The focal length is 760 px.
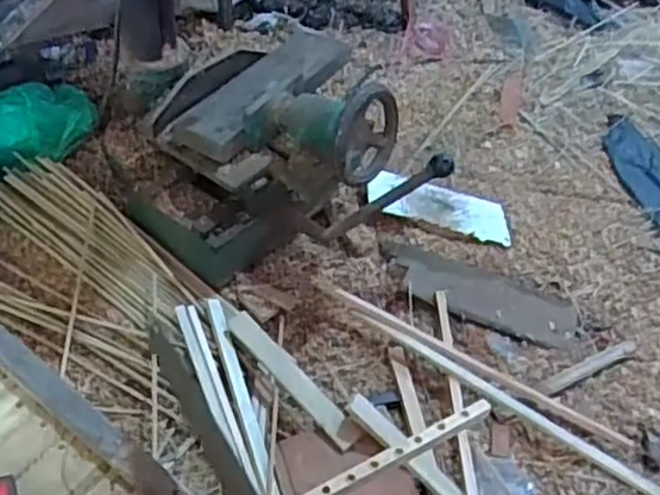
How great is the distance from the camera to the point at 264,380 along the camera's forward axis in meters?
0.889

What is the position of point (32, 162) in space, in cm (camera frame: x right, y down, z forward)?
(-40.7, -11.6, 101.6)

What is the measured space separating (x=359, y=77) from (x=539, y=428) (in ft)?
2.224

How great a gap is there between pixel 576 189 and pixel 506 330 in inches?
13.44

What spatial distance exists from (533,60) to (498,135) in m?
0.284

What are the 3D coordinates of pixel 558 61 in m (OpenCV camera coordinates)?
(0.448, -0.366, 1.515)

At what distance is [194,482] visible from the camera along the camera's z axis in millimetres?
831

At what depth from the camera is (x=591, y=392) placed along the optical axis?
38.66 inches

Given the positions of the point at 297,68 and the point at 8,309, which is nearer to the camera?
the point at 8,309

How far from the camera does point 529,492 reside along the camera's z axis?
87.1 cm

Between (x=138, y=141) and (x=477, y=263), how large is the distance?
50.0 centimetres

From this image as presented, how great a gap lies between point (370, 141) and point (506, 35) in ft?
2.646

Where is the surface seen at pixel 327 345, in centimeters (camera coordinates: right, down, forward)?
(-0.3, 12.5, 96.5)

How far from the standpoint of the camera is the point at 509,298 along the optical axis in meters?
1.044

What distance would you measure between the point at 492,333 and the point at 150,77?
559 millimetres

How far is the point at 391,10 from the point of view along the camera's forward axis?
1.507 m

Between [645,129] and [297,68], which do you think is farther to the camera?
[645,129]

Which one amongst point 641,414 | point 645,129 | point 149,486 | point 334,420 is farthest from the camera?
point 645,129

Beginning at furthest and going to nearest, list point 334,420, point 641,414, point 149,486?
point 641,414, point 334,420, point 149,486

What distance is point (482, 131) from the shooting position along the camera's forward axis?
130.2 cm

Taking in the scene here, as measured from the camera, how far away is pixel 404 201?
1106mm

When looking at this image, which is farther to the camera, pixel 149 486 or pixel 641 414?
pixel 641 414

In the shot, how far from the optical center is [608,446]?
3.049ft
